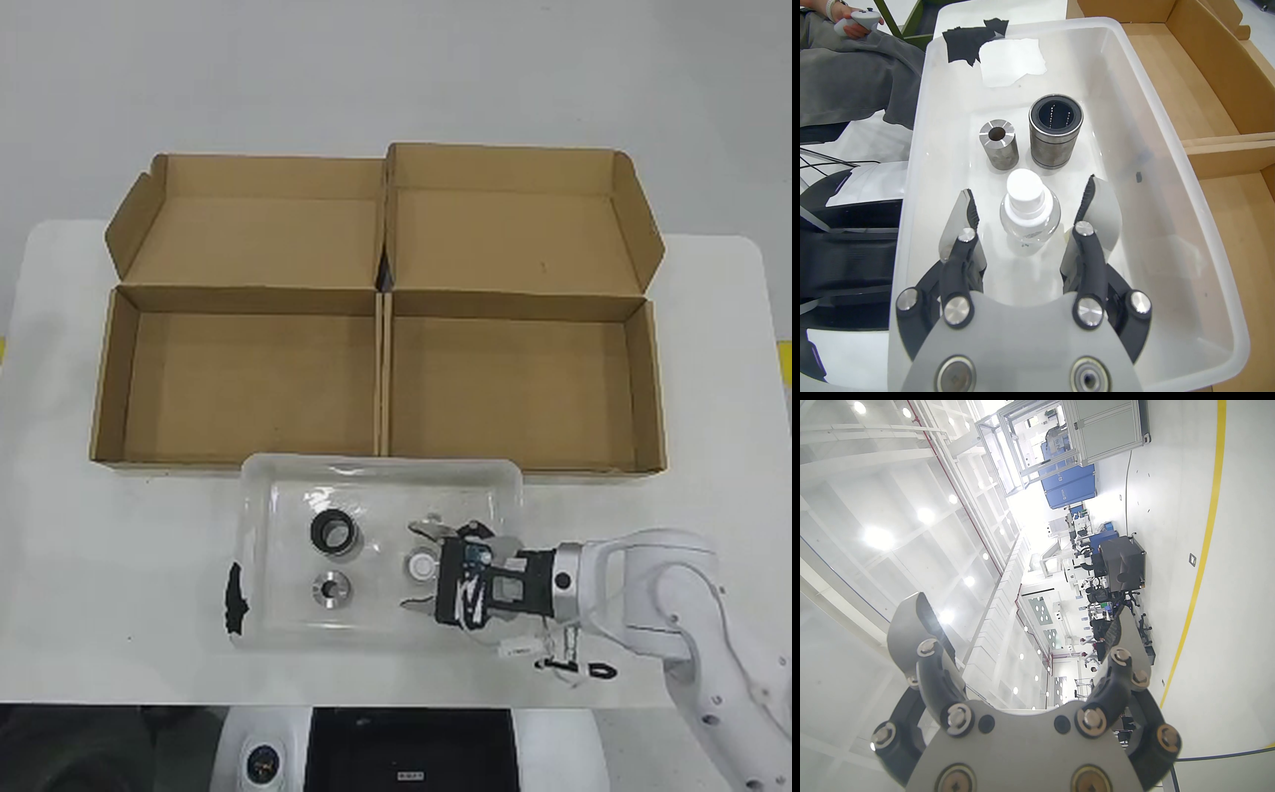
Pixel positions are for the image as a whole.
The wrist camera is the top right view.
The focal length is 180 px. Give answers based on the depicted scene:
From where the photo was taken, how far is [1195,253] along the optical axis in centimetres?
10.5

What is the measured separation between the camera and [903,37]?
56.2 cm

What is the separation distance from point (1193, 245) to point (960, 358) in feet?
0.451

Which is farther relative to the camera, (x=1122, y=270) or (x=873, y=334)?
(x=873, y=334)

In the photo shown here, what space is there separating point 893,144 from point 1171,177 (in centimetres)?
126.7

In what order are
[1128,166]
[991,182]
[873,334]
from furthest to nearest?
[873,334]
[991,182]
[1128,166]

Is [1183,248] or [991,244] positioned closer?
[1183,248]

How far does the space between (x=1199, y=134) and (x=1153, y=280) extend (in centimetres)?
21.8

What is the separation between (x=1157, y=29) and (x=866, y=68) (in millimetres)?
636

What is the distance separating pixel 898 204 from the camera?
481 mm

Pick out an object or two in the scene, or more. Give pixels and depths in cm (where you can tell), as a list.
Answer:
- white cap [1026, 211]
- clear plastic bin [1171, 156]
- controller [859, 19]: 38.0 cm
- white label [1013, 63]: 20.0 cm
- large dark linear bearing [1056, 133]: 15.8 cm

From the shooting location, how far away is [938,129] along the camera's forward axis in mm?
180

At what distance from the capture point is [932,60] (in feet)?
0.546

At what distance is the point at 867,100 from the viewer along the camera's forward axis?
0.414 metres

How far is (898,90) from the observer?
41.2 centimetres

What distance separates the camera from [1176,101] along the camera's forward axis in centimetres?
24.8

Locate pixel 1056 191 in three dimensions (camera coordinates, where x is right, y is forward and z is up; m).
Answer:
(0.030, 0.215, -0.002)

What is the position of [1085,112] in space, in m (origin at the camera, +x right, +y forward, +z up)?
(0.078, 0.250, 0.112)
